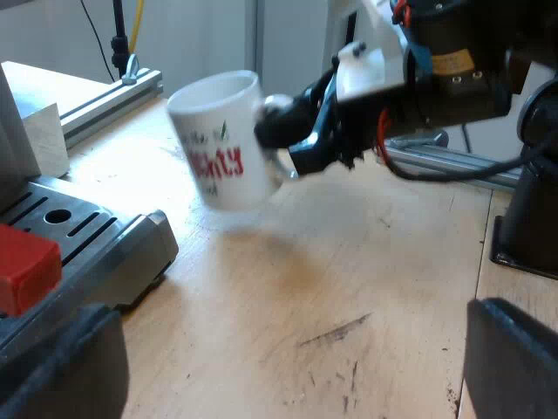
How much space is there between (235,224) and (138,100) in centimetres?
29.8

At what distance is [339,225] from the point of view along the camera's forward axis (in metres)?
0.518

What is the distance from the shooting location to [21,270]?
156 mm

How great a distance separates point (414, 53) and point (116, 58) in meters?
0.890

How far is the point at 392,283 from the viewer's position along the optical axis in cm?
45.4

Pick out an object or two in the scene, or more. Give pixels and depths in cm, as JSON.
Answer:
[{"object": "mug", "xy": [222, 144], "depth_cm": 42.2}, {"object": "espresso machine", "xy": [87, 231], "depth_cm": 39.0}, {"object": "wooden table", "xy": [349, 288], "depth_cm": 44.4}]

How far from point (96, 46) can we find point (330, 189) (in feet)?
3.611

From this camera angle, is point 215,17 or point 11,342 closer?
point 11,342

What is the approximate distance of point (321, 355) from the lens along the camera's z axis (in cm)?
38.3

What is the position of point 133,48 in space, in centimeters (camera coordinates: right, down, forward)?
(-31.5, -36.0, 110.1)

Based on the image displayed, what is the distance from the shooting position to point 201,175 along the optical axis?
0.449 m

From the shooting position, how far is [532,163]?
1.444ft

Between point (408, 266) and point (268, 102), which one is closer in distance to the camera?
point (268, 102)

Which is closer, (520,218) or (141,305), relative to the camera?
(141,305)

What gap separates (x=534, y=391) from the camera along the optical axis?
0.089m

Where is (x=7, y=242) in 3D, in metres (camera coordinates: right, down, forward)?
(-0.086, 0.006, 0.165)

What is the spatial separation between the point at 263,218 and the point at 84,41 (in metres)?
1.146

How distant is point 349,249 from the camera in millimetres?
488
